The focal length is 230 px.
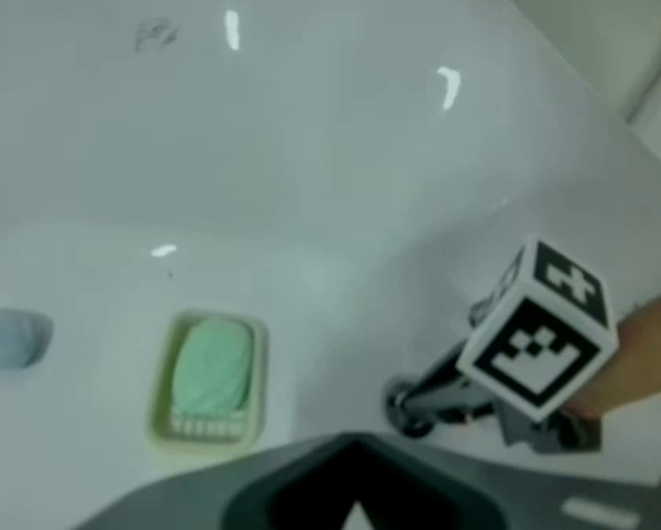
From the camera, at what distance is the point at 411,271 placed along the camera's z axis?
1.035 ft

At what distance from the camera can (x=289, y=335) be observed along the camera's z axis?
23.0 cm

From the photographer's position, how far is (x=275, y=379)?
0.192m

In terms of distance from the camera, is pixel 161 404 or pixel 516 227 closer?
pixel 161 404

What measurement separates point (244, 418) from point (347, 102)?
28.9 cm

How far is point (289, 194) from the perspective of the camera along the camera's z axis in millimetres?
253

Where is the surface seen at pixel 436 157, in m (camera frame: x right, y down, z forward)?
(0.115, -0.125, 0.247)

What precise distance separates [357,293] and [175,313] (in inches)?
8.32

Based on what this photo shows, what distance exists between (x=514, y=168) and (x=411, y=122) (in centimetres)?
14.0

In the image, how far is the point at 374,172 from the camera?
0.832 feet

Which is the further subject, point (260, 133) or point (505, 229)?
point (505, 229)

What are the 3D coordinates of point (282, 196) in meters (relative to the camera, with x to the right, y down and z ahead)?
(-0.051, -0.074, 0.253)

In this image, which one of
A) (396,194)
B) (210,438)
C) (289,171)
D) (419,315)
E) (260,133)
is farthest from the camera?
(419,315)

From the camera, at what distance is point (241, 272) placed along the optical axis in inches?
10.08

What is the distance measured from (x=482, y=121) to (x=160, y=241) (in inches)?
14.58

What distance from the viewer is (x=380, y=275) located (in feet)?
1.043

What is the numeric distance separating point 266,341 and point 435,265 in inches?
9.41

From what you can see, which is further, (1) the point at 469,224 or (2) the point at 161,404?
(1) the point at 469,224

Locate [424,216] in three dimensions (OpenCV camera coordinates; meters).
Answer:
(0.115, -0.064, 0.285)

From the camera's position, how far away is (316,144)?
230mm

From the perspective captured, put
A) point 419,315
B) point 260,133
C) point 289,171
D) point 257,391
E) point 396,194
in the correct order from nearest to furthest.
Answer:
1. point 257,391
2. point 260,133
3. point 289,171
4. point 396,194
5. point 419,315

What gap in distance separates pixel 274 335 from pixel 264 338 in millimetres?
10

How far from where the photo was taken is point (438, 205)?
277mm
